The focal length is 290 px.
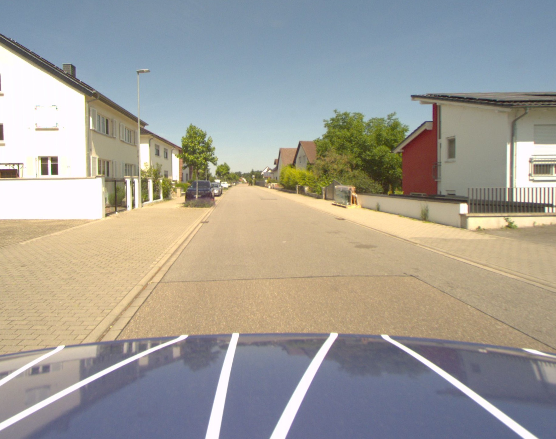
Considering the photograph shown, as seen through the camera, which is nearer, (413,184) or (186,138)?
(186,138)

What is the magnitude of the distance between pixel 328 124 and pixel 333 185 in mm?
20019

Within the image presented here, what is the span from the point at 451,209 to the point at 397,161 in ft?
82.8

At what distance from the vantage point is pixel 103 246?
7314 mm

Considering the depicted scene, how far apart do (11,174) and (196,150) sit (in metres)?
12.5

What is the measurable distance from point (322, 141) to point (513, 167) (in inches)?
925

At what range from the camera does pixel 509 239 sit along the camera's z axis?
9102mm

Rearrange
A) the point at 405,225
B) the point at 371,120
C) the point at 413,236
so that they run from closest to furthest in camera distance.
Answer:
1. the point at 413,236
2. the point at 405,225
3. the point at 371,120

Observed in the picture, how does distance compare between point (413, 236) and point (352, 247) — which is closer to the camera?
point (352, 247)

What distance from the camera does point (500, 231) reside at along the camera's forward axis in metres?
10.1

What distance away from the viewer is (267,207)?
57.4 feet

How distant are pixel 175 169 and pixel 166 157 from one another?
6503 mm

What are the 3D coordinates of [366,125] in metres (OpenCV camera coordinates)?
(10.24, -11.26, 35.62)

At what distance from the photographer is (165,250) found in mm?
7157

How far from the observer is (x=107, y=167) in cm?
1800

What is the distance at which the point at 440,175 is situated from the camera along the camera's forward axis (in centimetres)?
1775

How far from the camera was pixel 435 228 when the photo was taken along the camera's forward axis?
10921 mm

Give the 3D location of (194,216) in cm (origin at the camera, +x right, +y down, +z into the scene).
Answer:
(-419, -15, 1393)

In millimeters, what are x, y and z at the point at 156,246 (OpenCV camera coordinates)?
(-3290, 728, 7497)

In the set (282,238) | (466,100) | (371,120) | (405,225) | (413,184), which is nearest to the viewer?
(282,238)

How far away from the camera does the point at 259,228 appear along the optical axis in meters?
10.4

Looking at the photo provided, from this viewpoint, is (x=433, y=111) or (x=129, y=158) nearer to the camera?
(x=433, y=111)

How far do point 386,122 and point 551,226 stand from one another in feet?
96.2
